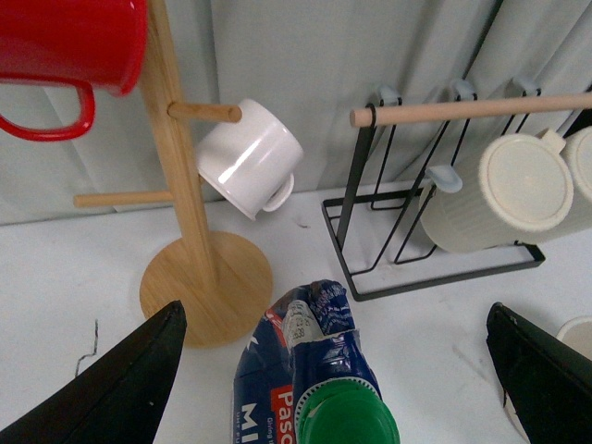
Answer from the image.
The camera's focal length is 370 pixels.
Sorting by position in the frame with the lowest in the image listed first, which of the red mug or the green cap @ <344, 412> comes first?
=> the green cap
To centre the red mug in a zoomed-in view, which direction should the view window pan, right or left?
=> left
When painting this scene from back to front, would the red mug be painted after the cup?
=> yes
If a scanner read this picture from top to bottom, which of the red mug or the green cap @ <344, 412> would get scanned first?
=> the red mug
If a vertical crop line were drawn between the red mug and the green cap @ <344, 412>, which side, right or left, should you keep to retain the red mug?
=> left
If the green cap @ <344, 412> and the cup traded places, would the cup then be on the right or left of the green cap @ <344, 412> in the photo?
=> right
